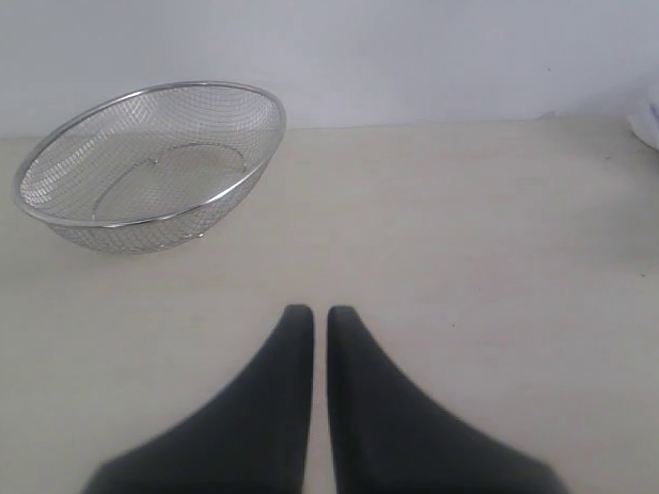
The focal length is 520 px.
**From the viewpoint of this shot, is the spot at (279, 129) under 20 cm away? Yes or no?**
No

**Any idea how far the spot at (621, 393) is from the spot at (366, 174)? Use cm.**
About 32.2 cm

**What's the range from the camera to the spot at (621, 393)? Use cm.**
About 34.1 cm

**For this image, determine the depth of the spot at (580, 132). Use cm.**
About 65.8 cm

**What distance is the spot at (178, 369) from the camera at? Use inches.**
About 14.0 in

